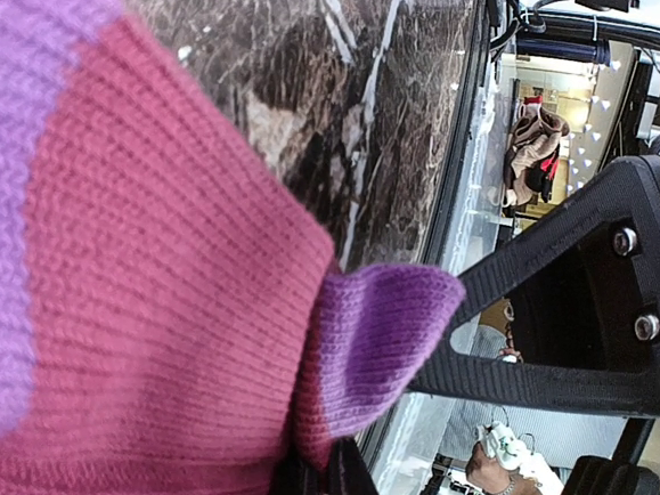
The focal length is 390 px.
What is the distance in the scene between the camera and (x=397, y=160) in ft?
0.436

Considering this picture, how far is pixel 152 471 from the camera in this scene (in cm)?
4.7

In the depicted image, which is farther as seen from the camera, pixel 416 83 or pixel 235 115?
pixel 416 83

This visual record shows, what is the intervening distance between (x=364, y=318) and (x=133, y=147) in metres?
0.058

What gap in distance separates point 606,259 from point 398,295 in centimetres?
5.6

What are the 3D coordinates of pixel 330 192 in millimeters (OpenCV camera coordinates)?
(0, -13, 94)

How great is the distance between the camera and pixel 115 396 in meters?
0.039

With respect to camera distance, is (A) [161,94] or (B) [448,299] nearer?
(A) [161,94]

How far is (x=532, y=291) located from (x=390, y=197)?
5.8cm

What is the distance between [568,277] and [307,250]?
0.071 meters

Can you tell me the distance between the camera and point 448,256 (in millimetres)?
237

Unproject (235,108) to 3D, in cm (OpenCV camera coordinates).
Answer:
(-1.5, -2.3, 6.0)

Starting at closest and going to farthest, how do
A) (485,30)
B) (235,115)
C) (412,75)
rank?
(235,115), (412,75), (485,30)

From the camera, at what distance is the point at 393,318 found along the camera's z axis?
8.2 centimetres

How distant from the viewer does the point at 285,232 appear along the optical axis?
6.3cm

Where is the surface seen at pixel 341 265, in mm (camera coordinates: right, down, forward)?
(3, 5, 107)

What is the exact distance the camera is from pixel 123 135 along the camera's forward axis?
0.036 m

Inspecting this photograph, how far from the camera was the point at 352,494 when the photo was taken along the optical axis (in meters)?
0.061

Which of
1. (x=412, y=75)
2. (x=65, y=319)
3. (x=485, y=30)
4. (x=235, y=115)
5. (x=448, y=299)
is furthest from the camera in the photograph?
(x=485, y=30)

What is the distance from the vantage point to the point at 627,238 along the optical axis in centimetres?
7.6

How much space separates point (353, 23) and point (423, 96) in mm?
68

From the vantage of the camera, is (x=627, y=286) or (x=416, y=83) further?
(x=416, y=83)
